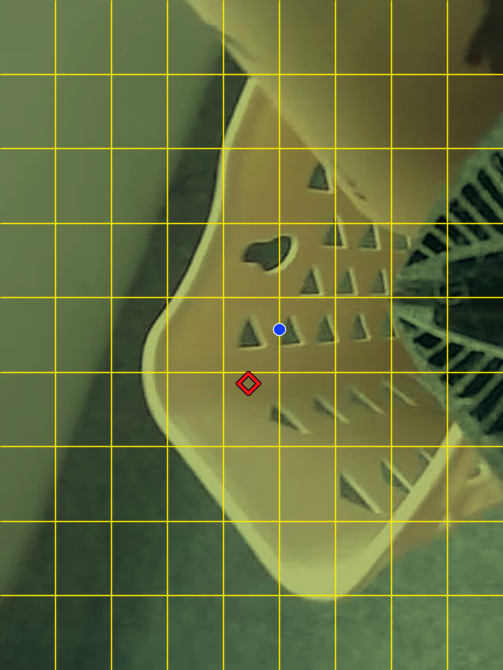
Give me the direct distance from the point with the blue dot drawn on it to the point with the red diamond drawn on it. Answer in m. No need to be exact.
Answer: 0.02 m
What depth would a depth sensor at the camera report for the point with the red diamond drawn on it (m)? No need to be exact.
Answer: 0.19 m
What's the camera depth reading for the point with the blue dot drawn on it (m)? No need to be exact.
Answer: 0.20 m
